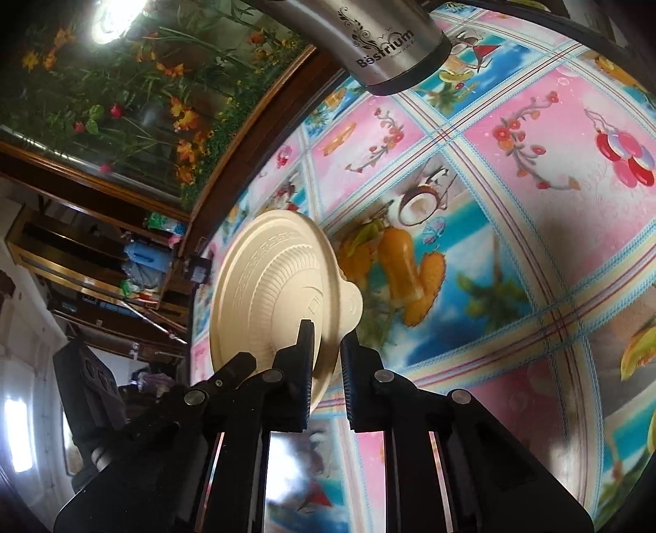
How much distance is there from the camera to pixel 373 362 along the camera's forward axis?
9.1cm

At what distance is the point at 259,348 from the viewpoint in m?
0.189

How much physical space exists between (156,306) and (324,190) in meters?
2.062

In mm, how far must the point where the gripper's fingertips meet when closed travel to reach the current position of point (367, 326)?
42

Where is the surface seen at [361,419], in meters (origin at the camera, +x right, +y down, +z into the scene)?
(0.011, 0.045, 0.066)

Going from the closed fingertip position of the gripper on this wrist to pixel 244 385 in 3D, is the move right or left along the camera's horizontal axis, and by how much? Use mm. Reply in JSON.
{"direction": "left", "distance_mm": 28}

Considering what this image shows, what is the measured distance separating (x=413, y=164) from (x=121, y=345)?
501.6cm

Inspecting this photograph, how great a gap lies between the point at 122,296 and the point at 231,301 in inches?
86.98

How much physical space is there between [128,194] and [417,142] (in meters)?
1.459

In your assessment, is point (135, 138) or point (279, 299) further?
point (135, 138)

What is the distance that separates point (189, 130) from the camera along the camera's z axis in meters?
0.892

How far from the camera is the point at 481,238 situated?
11.8 centimetres

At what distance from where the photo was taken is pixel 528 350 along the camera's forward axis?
8.3cm

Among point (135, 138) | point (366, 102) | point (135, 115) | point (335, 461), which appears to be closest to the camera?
point (335, 461)

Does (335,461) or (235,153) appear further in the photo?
(235,153)

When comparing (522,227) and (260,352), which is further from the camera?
(260,352)

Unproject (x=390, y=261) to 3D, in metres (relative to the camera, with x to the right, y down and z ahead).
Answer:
(0.043, -0.005, 0.163)

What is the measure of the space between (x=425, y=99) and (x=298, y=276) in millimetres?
188

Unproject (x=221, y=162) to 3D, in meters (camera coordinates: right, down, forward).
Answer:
(-0.478, -0.490, 1.026)

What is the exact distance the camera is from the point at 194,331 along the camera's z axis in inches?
19.24

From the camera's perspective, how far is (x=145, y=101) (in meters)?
0.714

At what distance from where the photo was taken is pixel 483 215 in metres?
0.120

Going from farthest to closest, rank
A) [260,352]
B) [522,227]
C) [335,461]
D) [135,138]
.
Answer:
[135,138] → [260,352] → [335,461] → [522,227]

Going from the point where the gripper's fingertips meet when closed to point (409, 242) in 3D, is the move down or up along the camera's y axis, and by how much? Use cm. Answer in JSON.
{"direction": "up", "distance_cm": 5.3}

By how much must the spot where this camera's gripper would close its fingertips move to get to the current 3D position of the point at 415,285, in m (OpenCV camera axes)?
(0.052, -0.026, 0.015)

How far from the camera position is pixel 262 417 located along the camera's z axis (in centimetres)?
6.1

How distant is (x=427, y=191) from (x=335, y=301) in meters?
0.100
